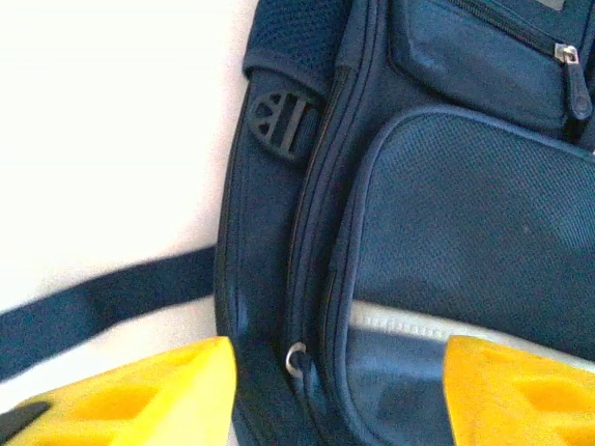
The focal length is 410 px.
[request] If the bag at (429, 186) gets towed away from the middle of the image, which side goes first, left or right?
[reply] right
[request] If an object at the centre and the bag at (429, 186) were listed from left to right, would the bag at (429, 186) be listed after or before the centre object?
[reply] after
